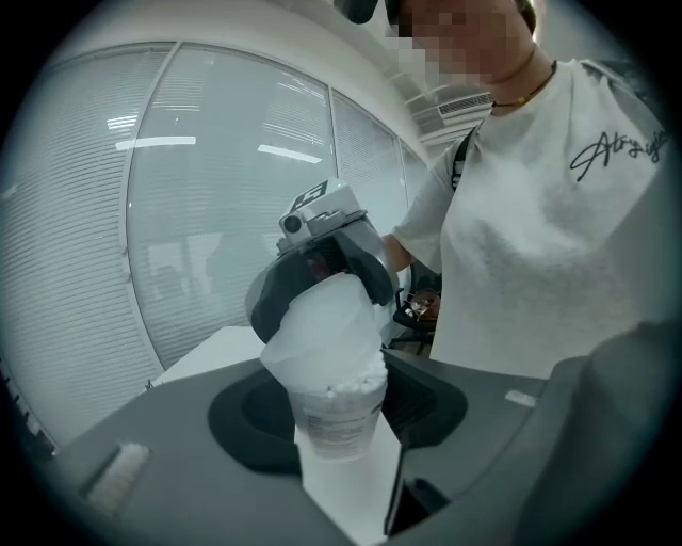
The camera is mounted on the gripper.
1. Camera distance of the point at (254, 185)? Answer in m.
Approximately 0.634 m.
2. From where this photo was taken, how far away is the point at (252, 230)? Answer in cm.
Approximately 65.5 cm.
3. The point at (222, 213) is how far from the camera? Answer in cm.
Approximately 55.6 cm.
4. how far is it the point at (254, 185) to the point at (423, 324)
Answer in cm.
Approximately 144.5 cm.
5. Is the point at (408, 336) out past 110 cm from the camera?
Yes.
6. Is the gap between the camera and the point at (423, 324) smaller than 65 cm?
No.
